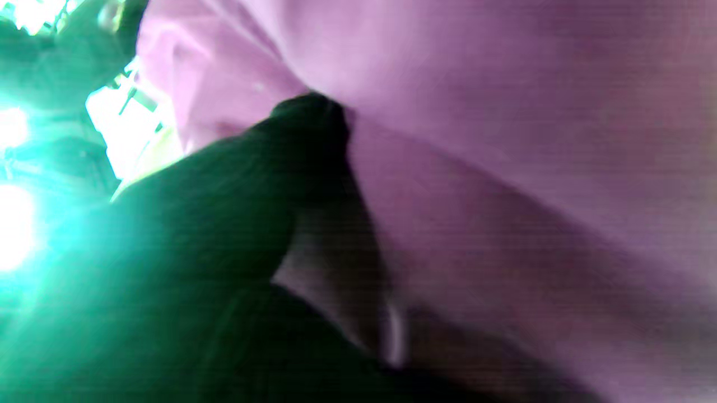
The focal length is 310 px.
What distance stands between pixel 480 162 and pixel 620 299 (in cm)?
4.7

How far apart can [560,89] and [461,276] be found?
0.05 metres

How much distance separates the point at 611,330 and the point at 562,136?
0.05m

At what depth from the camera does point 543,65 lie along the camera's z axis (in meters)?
0.07

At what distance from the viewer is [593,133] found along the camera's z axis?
7.1 centimetres

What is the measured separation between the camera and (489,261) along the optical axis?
8.0cm

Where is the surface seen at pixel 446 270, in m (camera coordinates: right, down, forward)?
(0.023, 0.020, 0.082)

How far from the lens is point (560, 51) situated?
2.72 inches

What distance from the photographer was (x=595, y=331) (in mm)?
74

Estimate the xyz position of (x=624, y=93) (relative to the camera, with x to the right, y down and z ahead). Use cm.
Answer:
(5.9, -2.3, 6.7)

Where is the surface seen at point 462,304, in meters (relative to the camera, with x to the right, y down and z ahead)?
(0.027, 0.028, 0.081)

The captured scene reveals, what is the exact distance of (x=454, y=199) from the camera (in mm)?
83

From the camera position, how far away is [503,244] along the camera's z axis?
79 millimetres

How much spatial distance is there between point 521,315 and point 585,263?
0.02 m

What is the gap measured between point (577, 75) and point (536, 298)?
0.178 feet

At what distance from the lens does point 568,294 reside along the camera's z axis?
0.08m

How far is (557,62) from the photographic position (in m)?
0.07

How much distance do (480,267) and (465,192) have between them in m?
0.02
